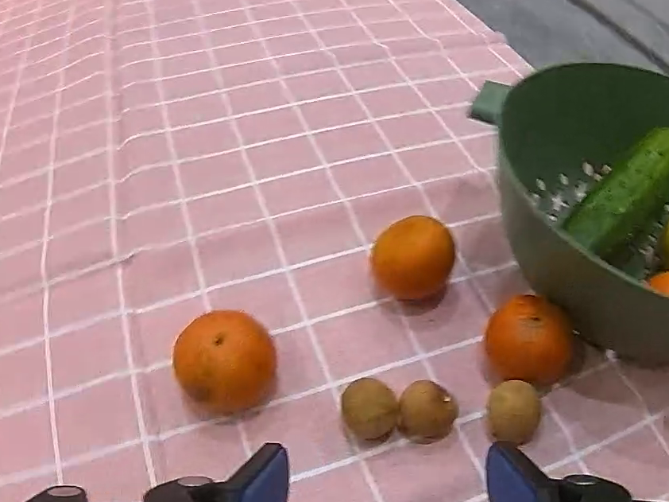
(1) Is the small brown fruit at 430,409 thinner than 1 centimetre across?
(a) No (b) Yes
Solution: (a) No
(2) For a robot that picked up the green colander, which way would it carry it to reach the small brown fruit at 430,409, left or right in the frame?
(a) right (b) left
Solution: (b) left
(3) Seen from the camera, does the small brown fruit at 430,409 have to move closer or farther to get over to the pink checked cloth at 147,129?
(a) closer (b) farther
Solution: (b) farther
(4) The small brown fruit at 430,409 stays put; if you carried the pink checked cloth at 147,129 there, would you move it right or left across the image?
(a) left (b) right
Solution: (b) right
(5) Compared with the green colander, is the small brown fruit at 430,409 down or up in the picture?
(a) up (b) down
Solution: (b) down
